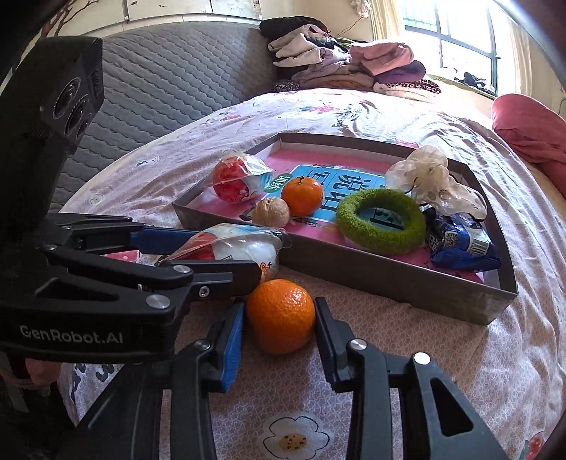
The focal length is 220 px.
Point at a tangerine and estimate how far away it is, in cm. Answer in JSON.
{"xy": [279, 309], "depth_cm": 9.8}
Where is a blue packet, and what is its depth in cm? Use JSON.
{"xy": [458, 241], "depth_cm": 11.4}
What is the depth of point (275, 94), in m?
0.827
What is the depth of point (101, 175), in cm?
43.0
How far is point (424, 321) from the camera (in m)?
0.111
